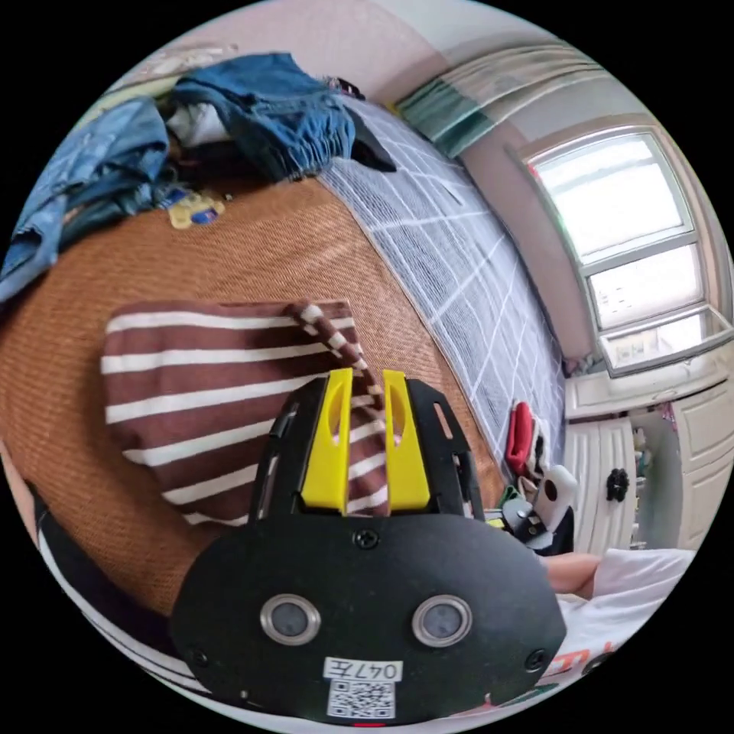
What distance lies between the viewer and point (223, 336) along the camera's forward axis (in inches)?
8.15

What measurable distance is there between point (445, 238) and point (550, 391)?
5.132ft

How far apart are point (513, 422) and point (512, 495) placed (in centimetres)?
28.5

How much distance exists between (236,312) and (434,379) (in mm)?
398

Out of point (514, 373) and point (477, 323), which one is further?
point (514, 373)

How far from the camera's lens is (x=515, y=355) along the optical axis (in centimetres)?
92.5

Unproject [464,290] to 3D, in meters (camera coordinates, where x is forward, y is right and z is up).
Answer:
(0.645, 0.317, 0.271)

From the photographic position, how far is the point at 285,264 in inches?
11.22

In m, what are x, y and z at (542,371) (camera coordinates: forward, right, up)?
(1.295, 1.295, -0.003)

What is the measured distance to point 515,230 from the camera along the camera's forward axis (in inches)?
58.36

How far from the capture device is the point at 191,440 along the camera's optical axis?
0.522 feet

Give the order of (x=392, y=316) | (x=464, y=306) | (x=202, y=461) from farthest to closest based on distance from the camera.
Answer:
(x=464, y=306)
(x=392, y=316)
(x=202, y=461)

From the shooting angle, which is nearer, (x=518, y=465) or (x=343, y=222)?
(x=343, y=222)

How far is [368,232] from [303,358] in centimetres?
32.4

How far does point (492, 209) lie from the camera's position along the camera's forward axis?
1.451m

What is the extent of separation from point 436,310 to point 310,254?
1.087ft

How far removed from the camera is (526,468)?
2.208 feet

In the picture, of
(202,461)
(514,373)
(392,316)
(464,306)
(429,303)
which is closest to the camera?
(202,461)

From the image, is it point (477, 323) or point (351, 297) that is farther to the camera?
point (477, 323)

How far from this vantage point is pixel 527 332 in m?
1.196

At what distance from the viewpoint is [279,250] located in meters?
0.279

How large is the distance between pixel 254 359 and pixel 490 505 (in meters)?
0.768

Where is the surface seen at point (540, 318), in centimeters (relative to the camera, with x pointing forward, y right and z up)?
(168.2, 169.9, 52.5)
